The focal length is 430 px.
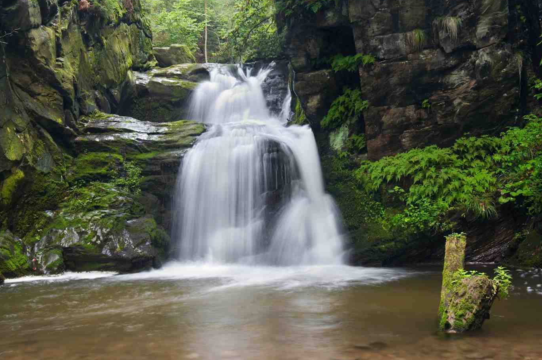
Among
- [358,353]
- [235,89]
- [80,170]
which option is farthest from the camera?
[235,89]

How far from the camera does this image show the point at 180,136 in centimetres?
1312

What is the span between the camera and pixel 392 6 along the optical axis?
10988 millimetres

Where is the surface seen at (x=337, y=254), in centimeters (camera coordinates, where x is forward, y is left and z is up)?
(1054, -164, -183)

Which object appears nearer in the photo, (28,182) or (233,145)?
(28,182)

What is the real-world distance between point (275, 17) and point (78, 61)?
20.9 ft

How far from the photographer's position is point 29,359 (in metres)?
3.97

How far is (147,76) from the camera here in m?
17.4

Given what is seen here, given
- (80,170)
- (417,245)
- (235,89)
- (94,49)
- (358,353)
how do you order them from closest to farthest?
(358,353) → (417,245) → (80,170) → (94,49) → (235,89)

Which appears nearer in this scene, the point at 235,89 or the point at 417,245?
the point at 417,245

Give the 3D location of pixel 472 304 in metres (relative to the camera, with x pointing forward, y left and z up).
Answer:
(4.30, -2.03, -1.26)

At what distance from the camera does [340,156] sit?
1213 cm

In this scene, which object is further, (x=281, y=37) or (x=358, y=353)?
(x=281, y=37)

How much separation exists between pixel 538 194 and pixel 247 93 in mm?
11924

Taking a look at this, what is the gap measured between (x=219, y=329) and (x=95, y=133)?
9458mm

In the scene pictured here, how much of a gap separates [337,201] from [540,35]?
630 centimetres

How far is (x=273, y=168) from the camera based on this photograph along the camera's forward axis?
39.5 ft

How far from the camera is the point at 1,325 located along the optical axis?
18.0ft

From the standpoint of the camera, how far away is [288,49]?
1244 cm

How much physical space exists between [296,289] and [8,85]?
8432mm

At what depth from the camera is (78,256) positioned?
9.94 meters

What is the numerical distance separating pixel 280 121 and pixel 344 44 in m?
5.01

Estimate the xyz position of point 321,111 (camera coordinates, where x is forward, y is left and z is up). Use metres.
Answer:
(12.42, -1.46, 1.98)
